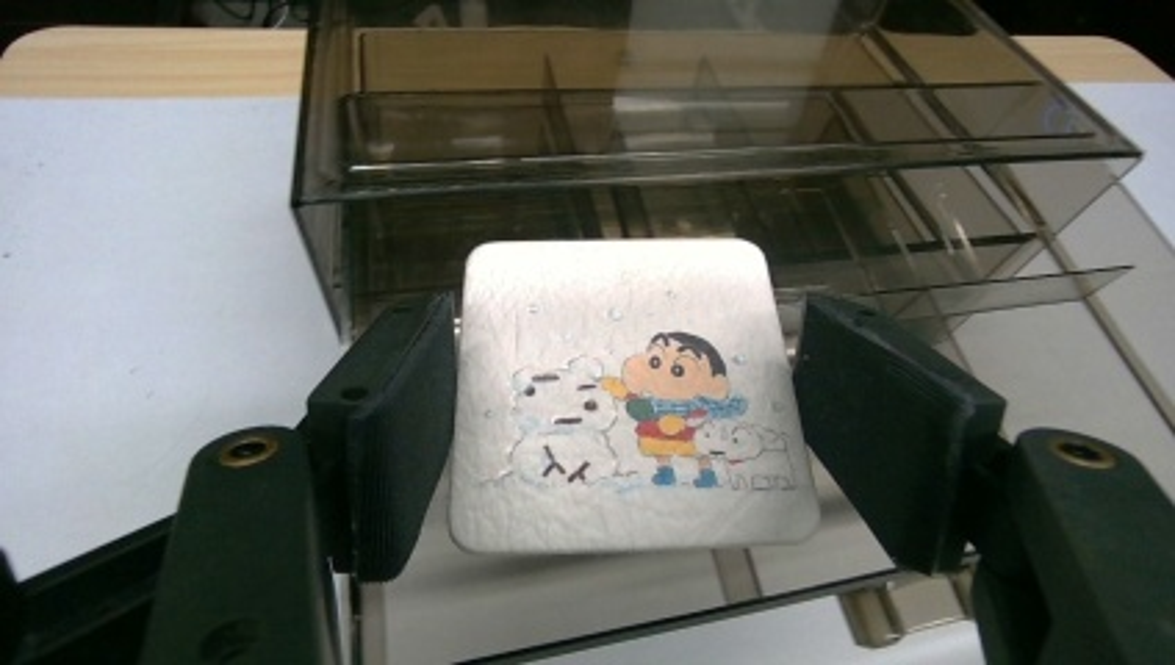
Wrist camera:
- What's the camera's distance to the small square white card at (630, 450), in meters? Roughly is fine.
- The depth is 0.09 m.
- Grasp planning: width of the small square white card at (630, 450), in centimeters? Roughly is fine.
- Close to 5 cm.
